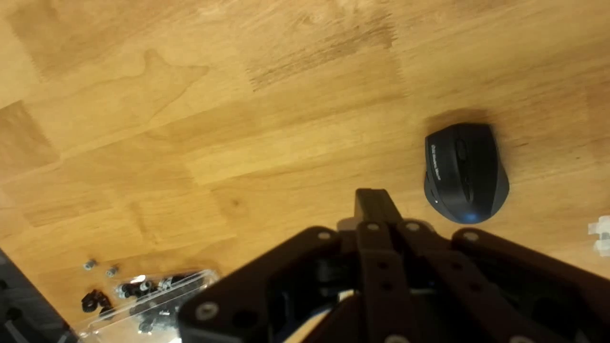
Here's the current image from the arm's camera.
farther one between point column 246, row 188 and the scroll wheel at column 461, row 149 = point column 246, row 188
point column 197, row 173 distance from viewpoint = 39 cm
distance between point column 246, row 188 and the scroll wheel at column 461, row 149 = 22 cm
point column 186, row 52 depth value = 33 cm
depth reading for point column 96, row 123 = 39 cm
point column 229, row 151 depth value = 37 cm
